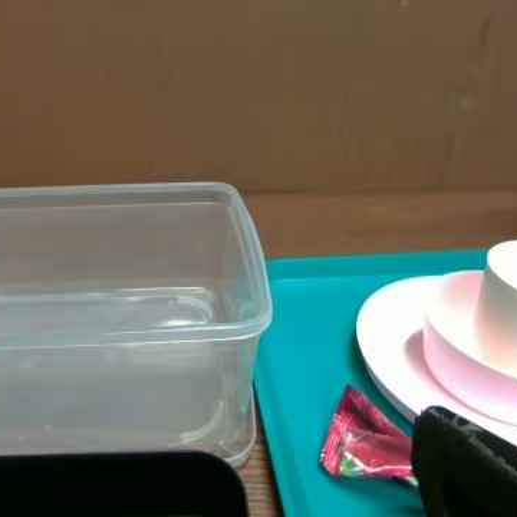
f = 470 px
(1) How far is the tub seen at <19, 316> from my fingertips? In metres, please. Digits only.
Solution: 0.329
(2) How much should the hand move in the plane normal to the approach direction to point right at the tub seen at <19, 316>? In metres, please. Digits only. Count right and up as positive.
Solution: (-0.145, -0.143)
